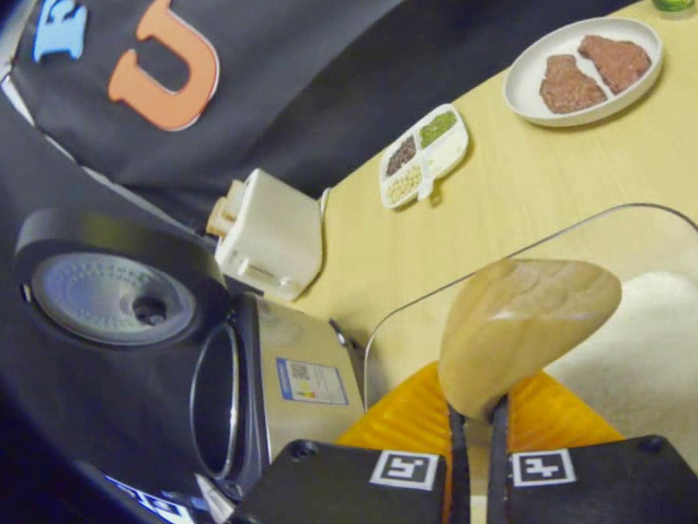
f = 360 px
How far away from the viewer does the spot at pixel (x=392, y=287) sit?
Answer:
About 42.2 centimeters.
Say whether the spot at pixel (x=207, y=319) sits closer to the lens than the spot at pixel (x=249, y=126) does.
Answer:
Yes.
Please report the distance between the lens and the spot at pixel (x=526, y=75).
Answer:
About 35.0 centimeters.
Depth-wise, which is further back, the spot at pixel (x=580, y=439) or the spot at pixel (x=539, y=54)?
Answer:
The spot at pixel (x=539, y=54).
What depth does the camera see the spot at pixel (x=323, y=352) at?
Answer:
About 32.3 centimeters.
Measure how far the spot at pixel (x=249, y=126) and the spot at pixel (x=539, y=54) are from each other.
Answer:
About 58.5 centimeters.
